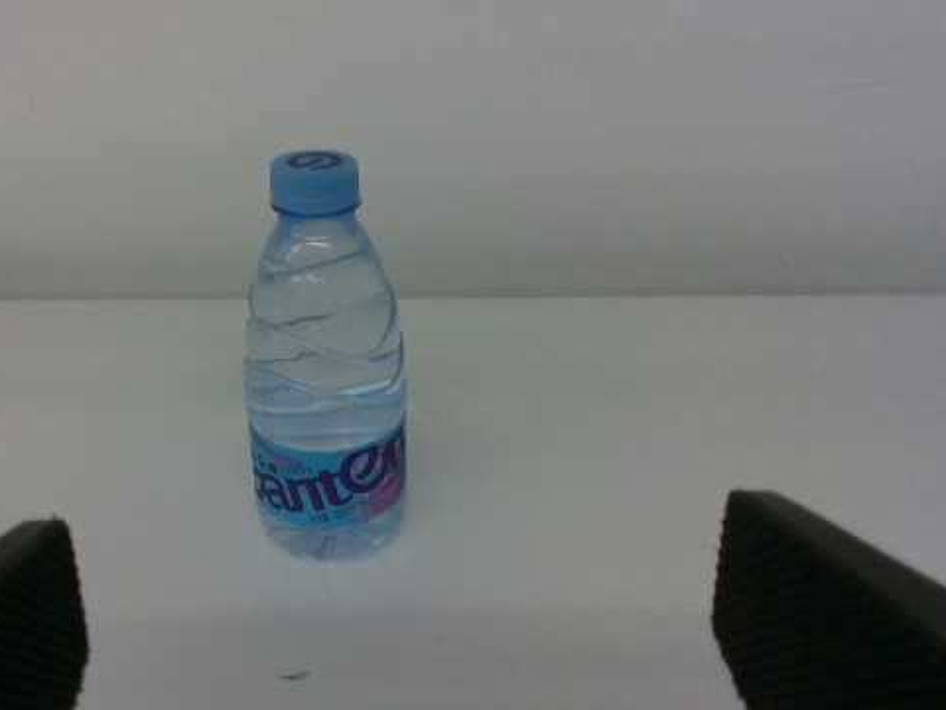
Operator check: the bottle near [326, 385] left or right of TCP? Left
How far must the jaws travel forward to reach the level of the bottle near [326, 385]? Around 19.4cm
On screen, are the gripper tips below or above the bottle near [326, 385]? Below
